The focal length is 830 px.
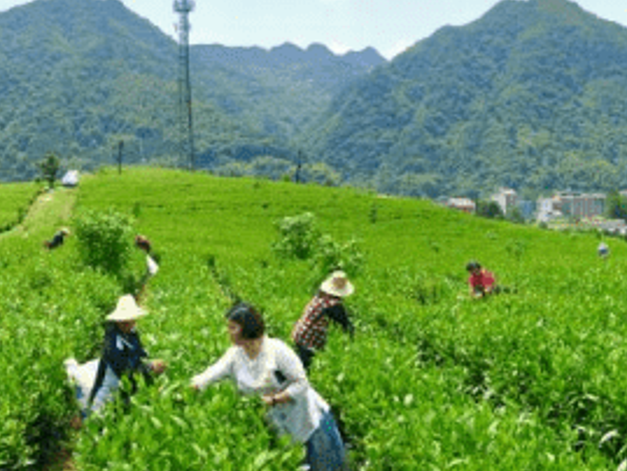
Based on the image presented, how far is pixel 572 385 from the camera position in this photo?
9.01m

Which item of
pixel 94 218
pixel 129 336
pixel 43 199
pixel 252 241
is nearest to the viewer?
pixel 129 336

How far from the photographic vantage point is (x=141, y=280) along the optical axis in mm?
24831

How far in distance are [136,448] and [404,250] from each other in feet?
148

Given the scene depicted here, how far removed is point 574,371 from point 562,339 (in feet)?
4.32

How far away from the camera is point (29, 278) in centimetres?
1898

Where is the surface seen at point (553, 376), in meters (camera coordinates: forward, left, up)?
(9.18, -2.50, -1.51)

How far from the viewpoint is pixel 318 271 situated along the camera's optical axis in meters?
25.4

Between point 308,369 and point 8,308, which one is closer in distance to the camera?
point 308,369

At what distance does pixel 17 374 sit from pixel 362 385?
345 cm

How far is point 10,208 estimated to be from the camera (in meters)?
56.6

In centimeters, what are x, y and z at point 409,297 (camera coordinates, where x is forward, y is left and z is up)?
(1994, -214, -147)

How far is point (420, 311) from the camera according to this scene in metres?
15.0

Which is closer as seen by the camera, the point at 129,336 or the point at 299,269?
the point at 129,336

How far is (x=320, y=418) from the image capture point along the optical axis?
7.02 meters

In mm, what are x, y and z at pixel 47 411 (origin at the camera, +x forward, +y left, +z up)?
(8776, 2930, -1929)

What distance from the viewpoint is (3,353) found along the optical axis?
872 centimetres

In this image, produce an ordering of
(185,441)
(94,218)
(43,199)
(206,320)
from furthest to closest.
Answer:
(43,199)
(94,218)
(206,320)
(185,441)

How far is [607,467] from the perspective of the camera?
19.1ft

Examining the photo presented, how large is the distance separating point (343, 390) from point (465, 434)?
7.89 ft

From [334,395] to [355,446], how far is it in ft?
1.89

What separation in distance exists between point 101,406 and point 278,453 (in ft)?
7.98

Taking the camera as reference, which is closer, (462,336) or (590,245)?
(462,336)
